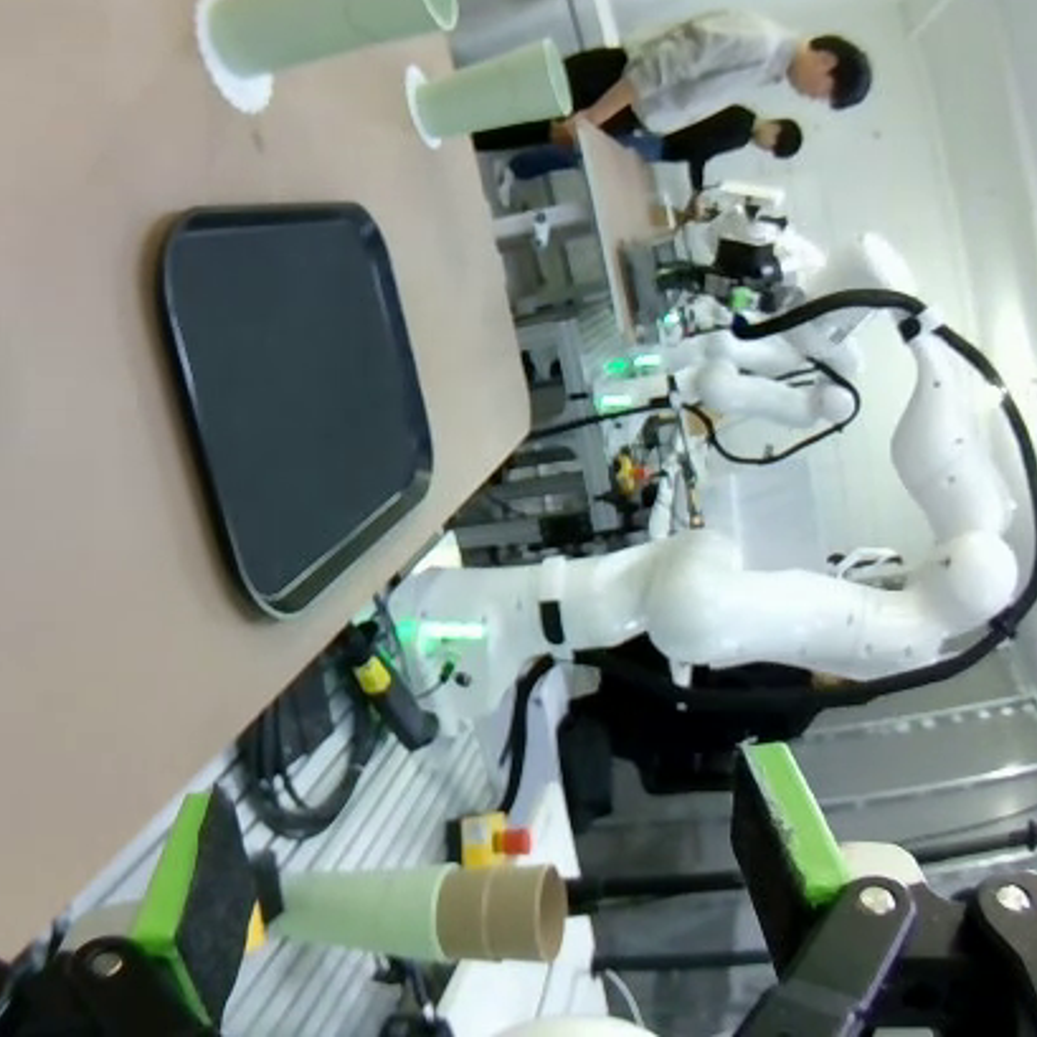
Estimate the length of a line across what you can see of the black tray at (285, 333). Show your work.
Physical size ≈ 26.2 cm
Edge pixels: (256, 207), (343, 572)
Apparent size = √((343 − 256)² + (572 − 207)²) = 375 px
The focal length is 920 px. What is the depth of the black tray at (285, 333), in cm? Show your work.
Depth = focal length × physical size ÷ apparent size = 920 × 26.2 ÷ 375 = 64.3 cm
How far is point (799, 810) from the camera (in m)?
0.10
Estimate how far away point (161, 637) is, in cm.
46.7
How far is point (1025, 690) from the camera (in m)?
3.80
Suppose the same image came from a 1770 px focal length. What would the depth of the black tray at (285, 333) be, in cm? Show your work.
Depth = focal length × physical size ÷ apparent size = 1770 × 26.2 ÷ 375 = 123.7 cm
